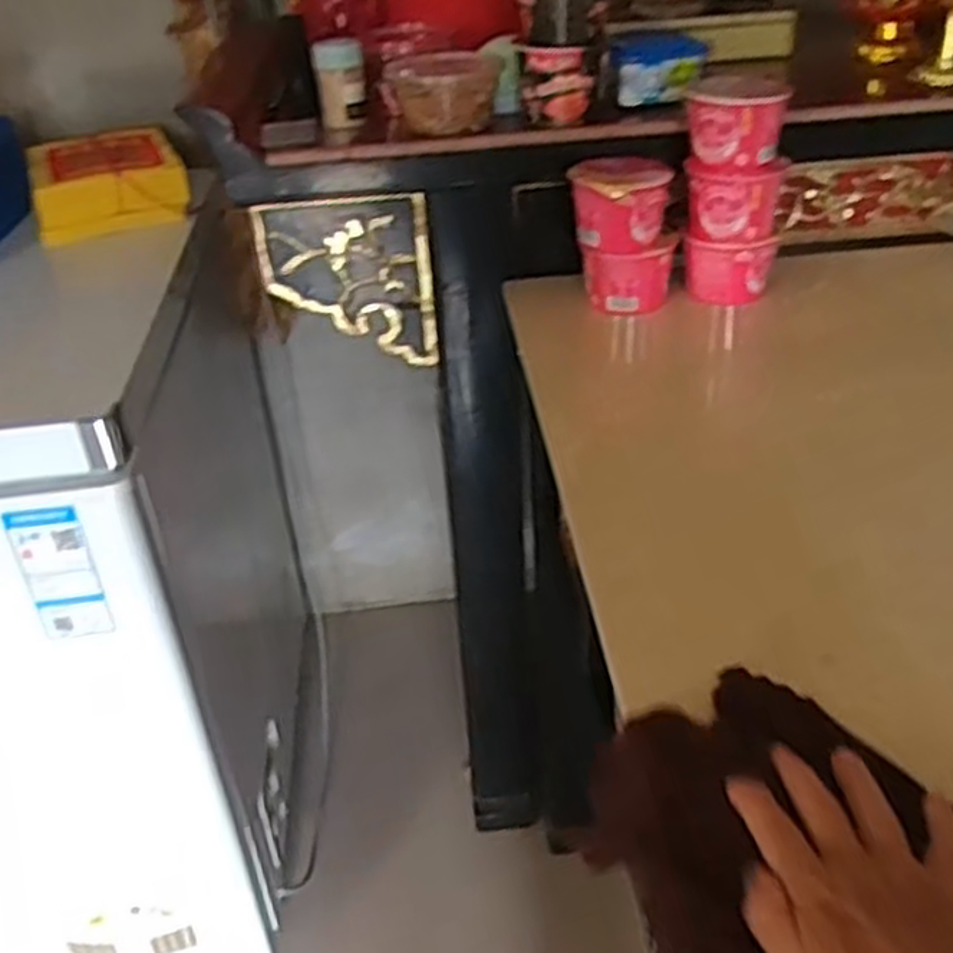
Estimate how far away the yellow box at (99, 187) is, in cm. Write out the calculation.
Edge pixels: (31, 200), (187, 169)
True size ≈ 20.5 cm
Size in pixels = √((187 − 31)² + (200 − 169)²) = 159 px
Focal length ≈ 990 px
Distance from the camera = focal length × true size ÷ size in pixels = 990 × 20.5 ÷ 159 = 127.6 cm
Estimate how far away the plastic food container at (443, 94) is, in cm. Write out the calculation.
Edge pixels: (383, 91), (496, 91)
True size ≈ 11.4 cm
Size in pixels = 496 − 383 = 113 px
Distance from the camera = focal length × true size ÷ size in pixels = 990 × 11.4 ÷ 113 = 99.9 cm
